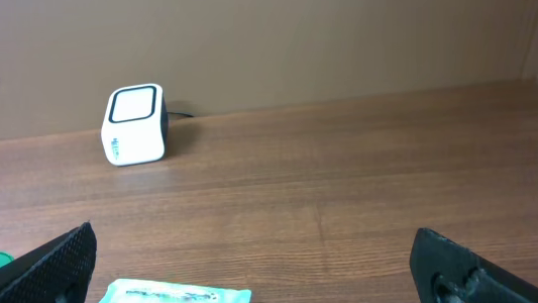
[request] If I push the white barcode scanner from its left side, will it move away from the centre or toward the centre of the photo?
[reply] toward the centre
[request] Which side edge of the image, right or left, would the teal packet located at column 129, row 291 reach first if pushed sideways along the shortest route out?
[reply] left
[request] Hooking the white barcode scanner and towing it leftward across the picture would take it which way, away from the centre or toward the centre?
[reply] away from the centre
